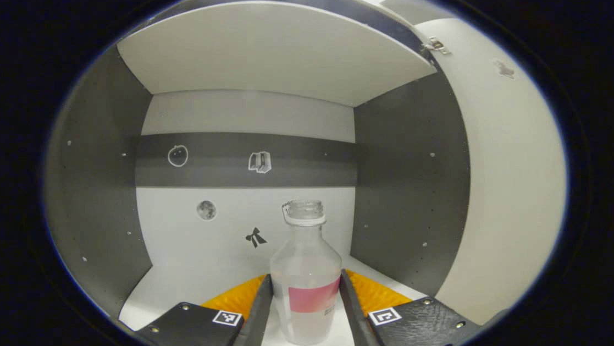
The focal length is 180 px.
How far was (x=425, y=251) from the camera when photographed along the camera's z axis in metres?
0.213

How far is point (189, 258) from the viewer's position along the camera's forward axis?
26.5cm

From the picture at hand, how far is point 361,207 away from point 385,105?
0.266 meters

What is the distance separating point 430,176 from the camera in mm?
230

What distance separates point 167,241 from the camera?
251mm

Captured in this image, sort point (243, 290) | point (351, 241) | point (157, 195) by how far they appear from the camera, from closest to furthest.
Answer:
point (243, 290), point (157, 195), point (351, 241)

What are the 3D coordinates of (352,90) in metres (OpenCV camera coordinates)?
(0.099, -0.203, 0.333)

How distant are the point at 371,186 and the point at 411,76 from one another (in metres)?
0.277

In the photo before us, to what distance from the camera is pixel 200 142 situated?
29.5cm

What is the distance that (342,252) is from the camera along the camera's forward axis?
39.7 cm

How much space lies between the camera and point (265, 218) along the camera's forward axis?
332 mm

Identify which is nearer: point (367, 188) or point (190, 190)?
point (190, 190)

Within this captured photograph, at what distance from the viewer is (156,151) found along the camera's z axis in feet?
0.844

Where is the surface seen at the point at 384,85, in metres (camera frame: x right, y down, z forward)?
(0.157, -0.203, 0.291)

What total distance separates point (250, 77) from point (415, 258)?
0.481m

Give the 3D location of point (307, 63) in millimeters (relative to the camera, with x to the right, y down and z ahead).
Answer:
(2, -210, 243)

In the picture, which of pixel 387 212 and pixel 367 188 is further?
pixel 367 188

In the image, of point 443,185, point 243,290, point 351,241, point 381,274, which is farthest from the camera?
point 351,241

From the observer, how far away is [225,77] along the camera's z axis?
0.870 ft

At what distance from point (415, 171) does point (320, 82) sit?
259 mm

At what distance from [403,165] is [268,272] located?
0.371 m

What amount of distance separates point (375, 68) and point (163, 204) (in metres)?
0.487

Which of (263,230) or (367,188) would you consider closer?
(263,230)
